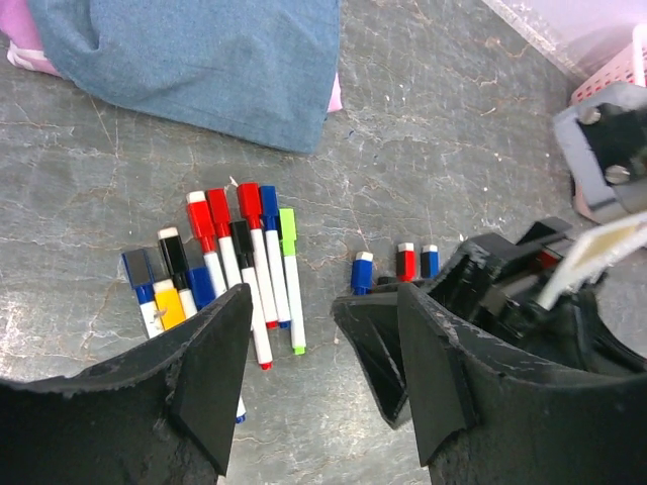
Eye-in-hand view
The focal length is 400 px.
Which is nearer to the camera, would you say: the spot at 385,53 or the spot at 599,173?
the spot at 599,173

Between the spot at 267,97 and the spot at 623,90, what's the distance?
9 in

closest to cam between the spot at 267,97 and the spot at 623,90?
the spot at 623,90

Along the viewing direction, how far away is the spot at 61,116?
9 in

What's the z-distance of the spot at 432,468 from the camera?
4 in

